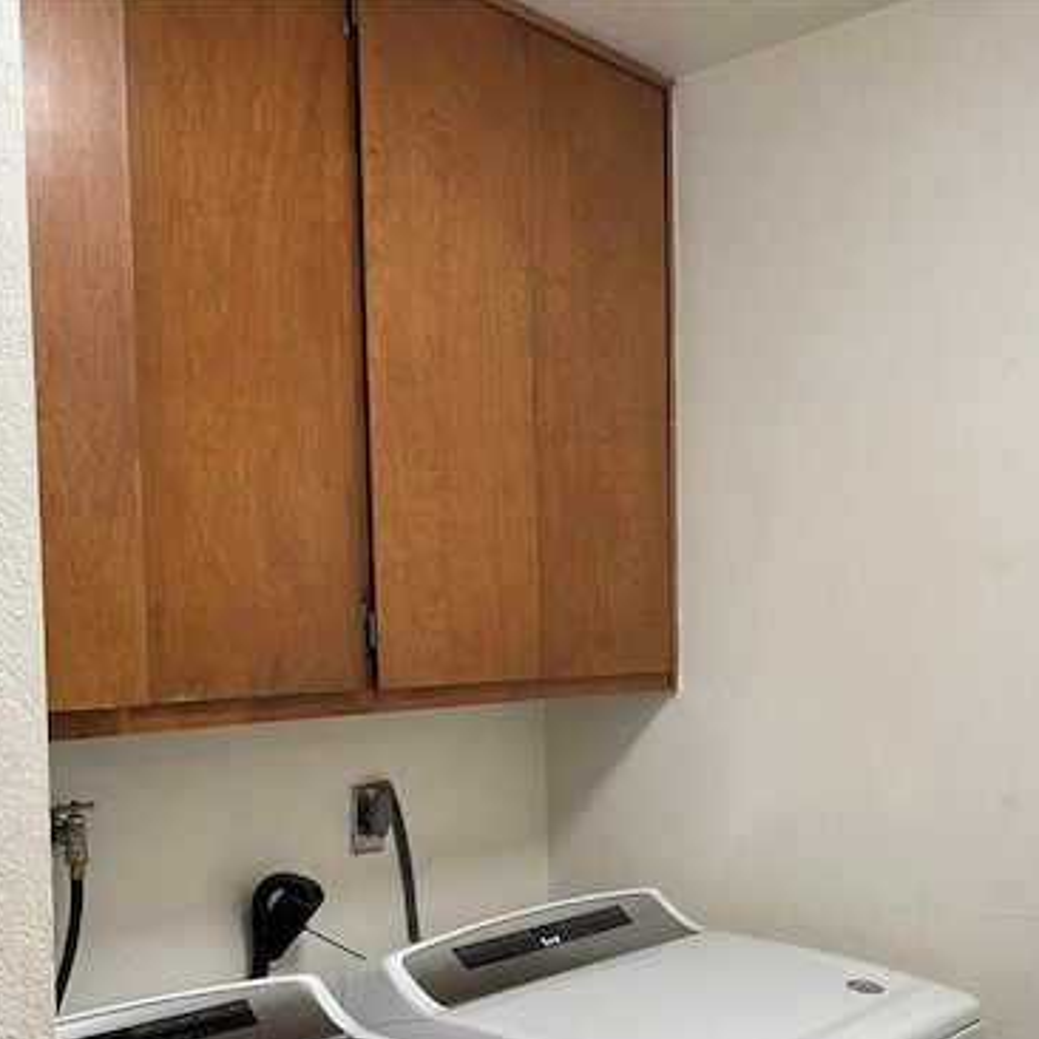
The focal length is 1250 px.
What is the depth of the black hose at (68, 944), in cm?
160.4
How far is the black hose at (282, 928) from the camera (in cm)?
182.3
